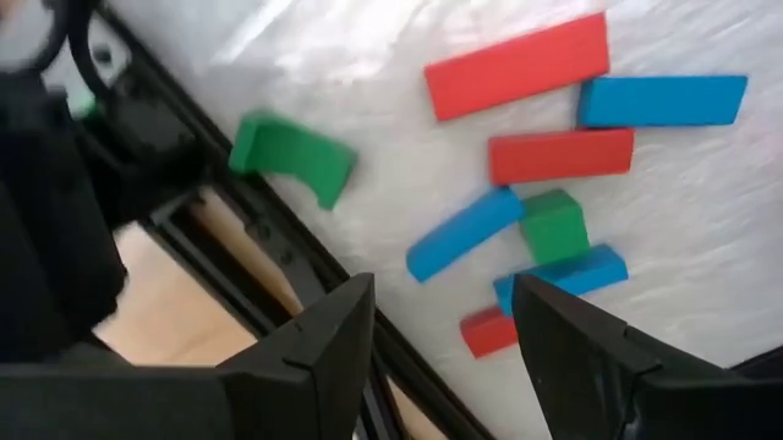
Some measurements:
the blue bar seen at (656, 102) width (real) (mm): 24
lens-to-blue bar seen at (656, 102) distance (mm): 198
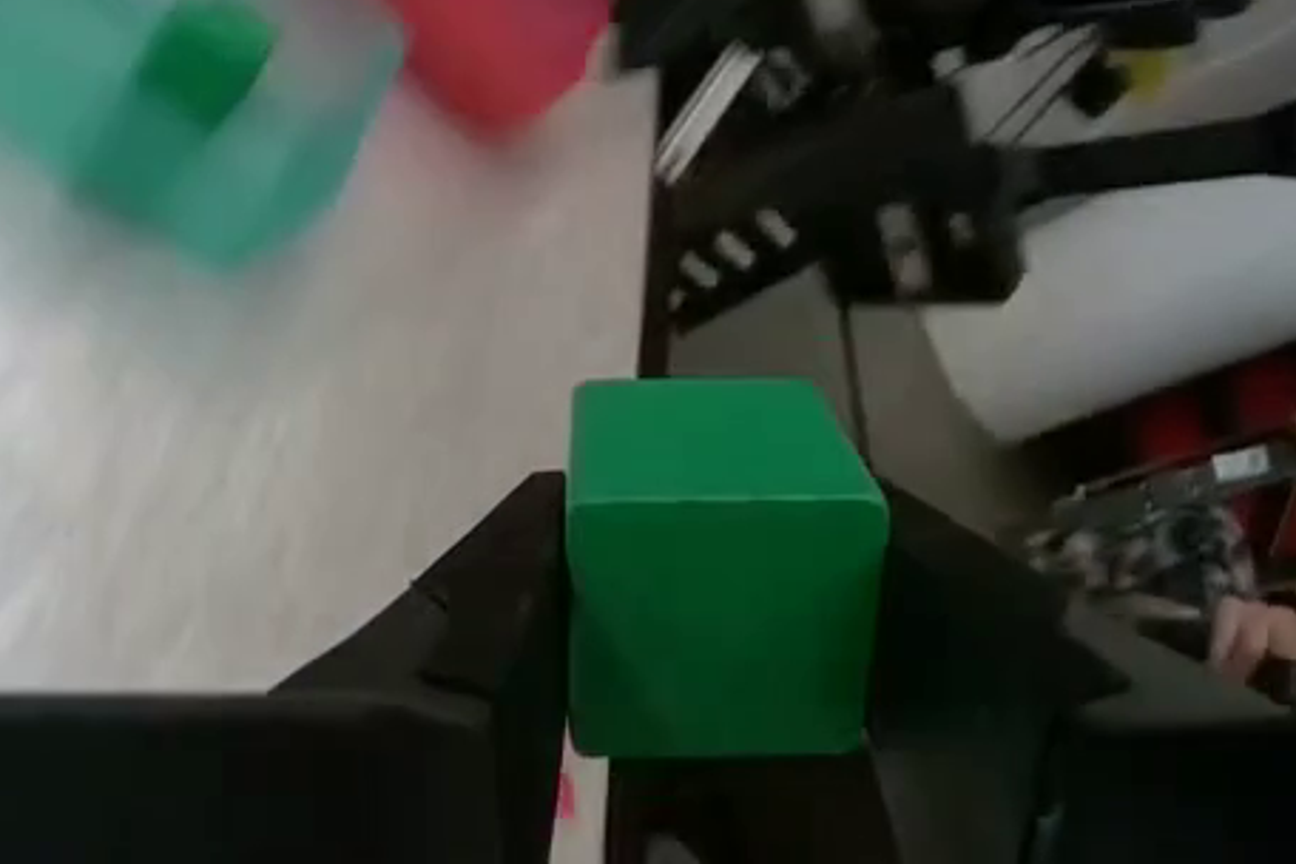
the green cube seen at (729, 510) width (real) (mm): 29
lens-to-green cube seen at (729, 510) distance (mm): 81
